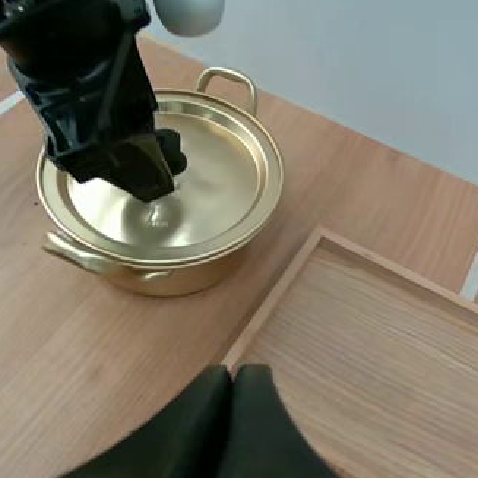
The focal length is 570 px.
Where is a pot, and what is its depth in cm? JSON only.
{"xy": [171, 246], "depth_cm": 36.4}
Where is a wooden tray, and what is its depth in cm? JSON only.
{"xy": [474, 427], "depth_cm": 37.9}
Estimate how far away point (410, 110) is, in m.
0.51
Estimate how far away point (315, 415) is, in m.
0.37
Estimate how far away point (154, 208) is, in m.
0.38
